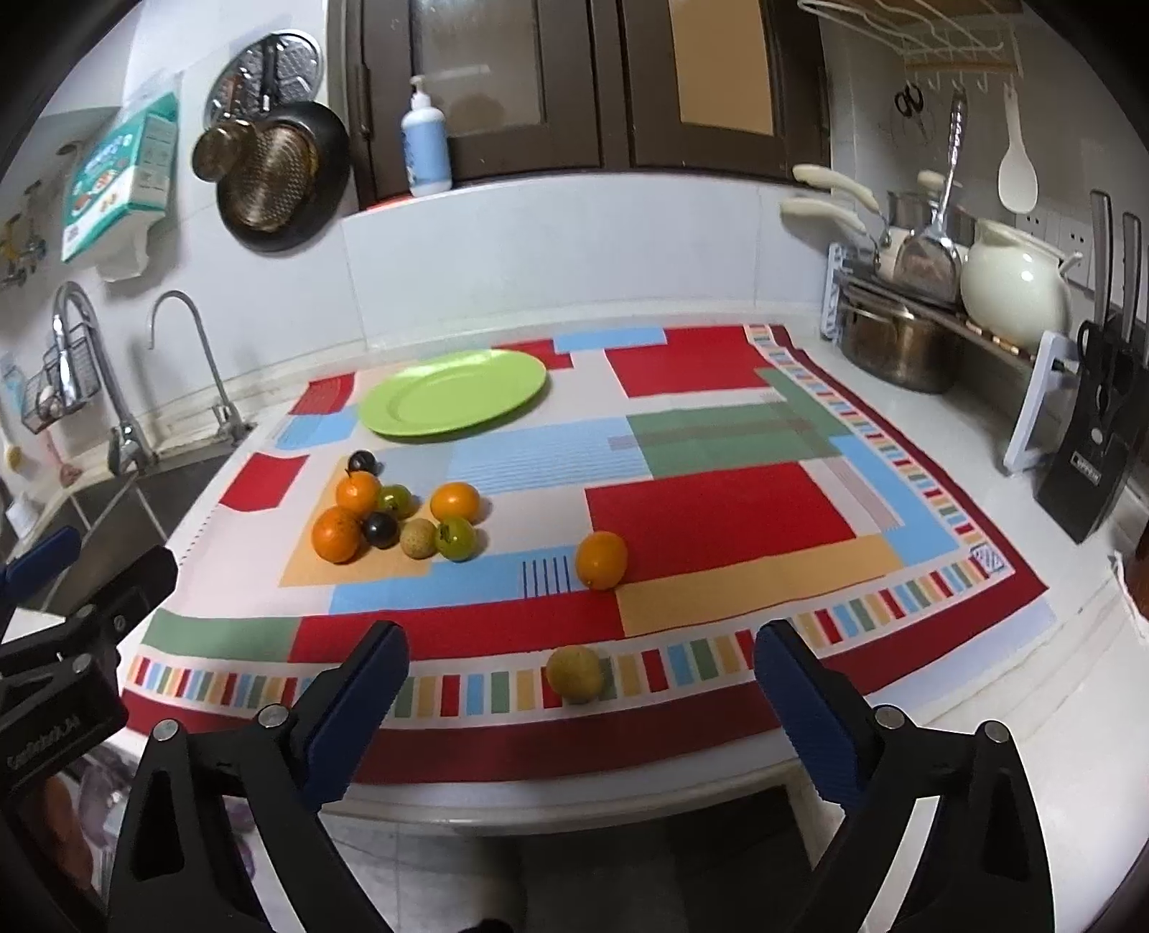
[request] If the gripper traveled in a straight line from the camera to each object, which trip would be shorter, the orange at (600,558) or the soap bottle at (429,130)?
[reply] The orange
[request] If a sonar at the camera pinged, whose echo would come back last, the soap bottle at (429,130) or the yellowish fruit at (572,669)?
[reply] The soap bottle
